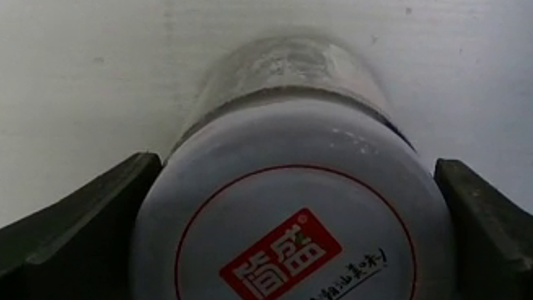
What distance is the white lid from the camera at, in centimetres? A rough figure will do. 11 centimeters
